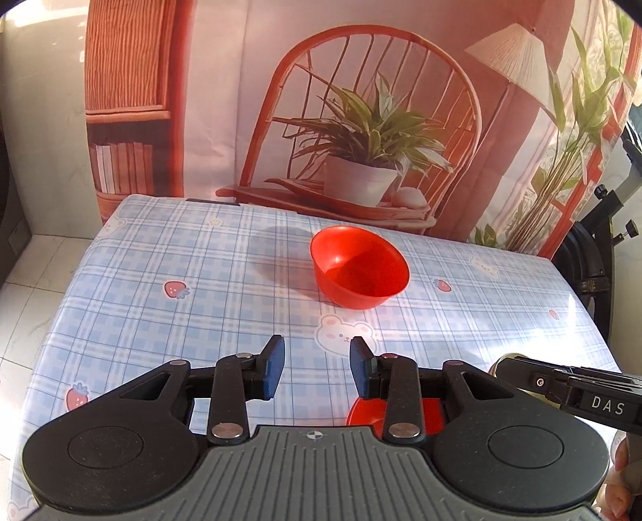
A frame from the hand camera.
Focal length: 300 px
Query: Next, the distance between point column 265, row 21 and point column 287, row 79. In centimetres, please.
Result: They're about 11.1 cm apart.
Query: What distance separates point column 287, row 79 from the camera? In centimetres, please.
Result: That's 41.7 cm.
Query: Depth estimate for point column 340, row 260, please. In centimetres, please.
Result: Depth: 38.8 cm.
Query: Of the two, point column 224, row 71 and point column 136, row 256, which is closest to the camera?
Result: point column 136, row 256
